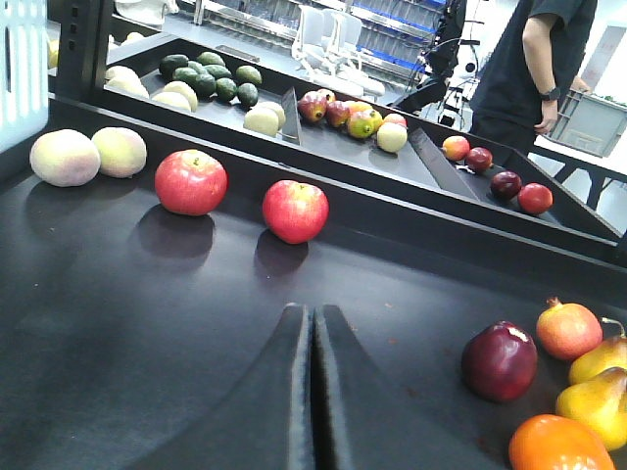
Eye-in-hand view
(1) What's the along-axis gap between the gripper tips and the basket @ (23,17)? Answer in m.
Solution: Around 0.358 m.
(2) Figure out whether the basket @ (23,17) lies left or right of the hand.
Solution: Left.
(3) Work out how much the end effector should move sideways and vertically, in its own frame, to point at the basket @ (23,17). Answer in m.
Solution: 0.245 m left and 0.083 m up.
